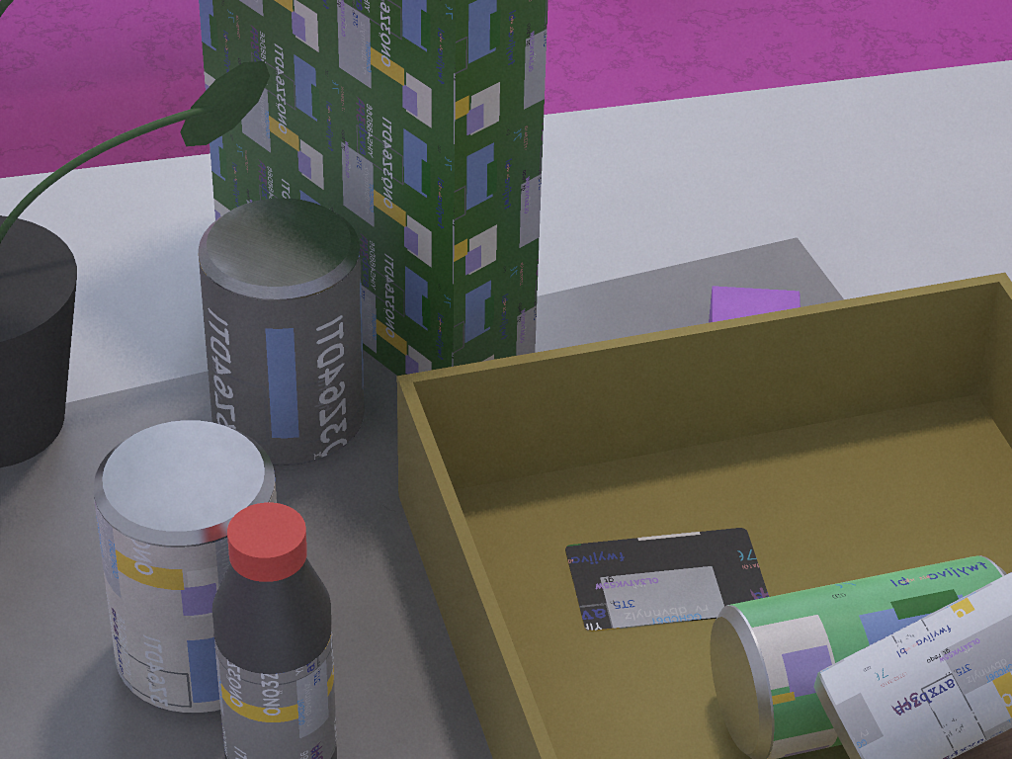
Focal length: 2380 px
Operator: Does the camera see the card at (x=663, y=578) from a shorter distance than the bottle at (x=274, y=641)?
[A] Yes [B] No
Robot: [B] No
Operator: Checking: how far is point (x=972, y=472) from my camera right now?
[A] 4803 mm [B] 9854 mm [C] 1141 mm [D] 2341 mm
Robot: [C] 1141 mm
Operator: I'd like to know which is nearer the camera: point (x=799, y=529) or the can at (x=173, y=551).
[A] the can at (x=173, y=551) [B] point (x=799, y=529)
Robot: [A] the can at (x=173, y=551)
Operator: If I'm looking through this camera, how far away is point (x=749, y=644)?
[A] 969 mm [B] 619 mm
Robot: [A] 969 mm
